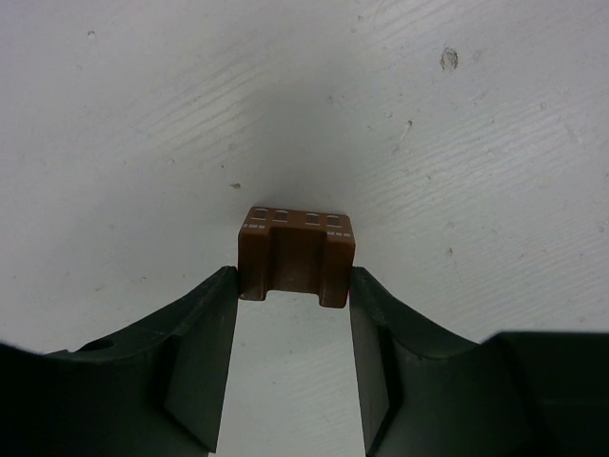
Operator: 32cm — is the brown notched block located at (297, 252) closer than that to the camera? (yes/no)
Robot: yes
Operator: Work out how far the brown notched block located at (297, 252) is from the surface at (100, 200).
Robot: approximately 9.6cm
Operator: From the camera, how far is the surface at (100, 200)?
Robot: approximately 16.9cm
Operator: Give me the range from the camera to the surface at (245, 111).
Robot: approximately 15.3cm
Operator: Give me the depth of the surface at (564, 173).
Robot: approximately 16.4cm
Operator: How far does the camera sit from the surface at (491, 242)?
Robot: approximately 17.8cm
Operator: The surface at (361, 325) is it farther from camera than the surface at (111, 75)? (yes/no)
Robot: no
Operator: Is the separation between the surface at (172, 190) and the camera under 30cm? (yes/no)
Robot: yes
